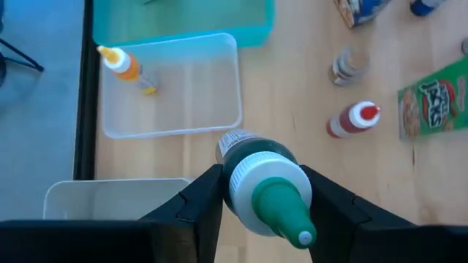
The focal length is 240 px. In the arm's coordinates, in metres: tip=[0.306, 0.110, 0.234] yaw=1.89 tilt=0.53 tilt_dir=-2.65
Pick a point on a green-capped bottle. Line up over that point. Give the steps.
Green-capped bottle: pixel (267, 185)
Where the gripper would land: (258, 175)
Gap right in the image ≈ 0.004 m
Gap up in the image ≈ -0.003 m
Image right, in the arm's axes = (cos(yaw), sin(yaw)) = (cos(1.89), sin(1.89)) = (-0.314, 0.949)
Image up, in the arm's axes = (-sin(yaw), cos(yaw)) = (-0.949, -0.314)
Move = gap right · image right + gap up · image up = 0.004 · (-0.314, 0.949) + (-0.003) · (-0.949, -0.314) = (0.002, 0.005) m
New position = tip + move = (0.306, 0.110) + (0.002, 0.005) = (0.308, 0.115) m
Length of the move = √(0.002² + 0.005²) = 0.005 m
Lined up before the move (within 0.02 m)? 0.005 < 0.02, so yes
